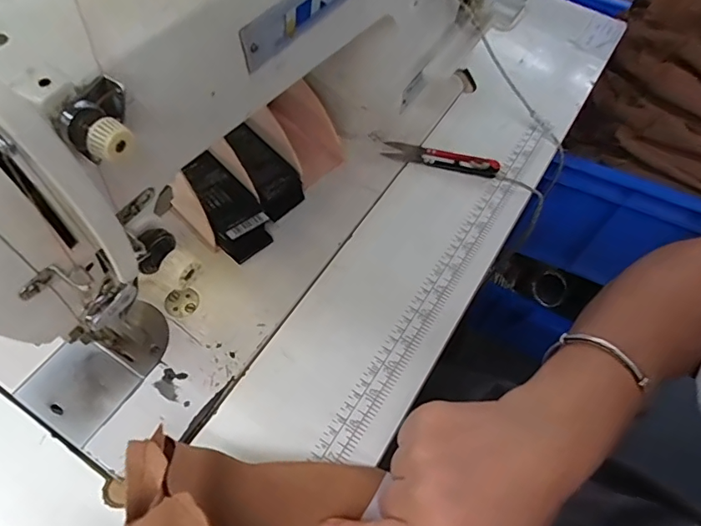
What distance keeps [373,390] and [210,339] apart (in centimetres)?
12.4

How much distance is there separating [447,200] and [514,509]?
25.8cm

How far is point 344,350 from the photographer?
365 millimetres

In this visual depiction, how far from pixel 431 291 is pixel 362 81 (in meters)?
0.182

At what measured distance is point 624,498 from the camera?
1.539 feet

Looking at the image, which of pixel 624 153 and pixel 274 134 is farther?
pixel 624 153

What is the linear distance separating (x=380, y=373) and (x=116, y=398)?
183mm

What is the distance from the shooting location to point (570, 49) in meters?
0.546

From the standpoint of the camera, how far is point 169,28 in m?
0.212

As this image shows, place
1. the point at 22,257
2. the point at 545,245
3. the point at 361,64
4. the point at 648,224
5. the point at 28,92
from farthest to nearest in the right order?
the point at 545,245, the point at 648,224, the point at 361,64, the point at 22,257, the point at 28,92

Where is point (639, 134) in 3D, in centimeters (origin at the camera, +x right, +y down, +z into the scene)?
(34.1, -15.1, 58.6)

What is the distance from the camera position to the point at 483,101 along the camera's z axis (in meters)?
0.518

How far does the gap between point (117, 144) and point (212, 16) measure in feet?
0.284

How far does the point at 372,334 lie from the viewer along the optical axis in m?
0.374

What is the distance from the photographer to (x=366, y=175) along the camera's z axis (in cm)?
45.0

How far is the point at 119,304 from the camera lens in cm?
29.5

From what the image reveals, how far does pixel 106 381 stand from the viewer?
1.129ft

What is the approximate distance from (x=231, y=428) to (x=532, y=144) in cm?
38.0

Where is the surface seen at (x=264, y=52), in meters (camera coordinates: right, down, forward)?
(-0.044, -0.108, 0.254)

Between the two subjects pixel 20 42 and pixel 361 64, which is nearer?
pixel 20 42

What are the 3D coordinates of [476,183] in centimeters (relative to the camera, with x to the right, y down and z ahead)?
(11.4, -7.2, 45.0)

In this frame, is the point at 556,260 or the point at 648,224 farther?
the point at 556,260

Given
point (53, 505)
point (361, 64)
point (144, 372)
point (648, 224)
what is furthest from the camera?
point (648, 224)
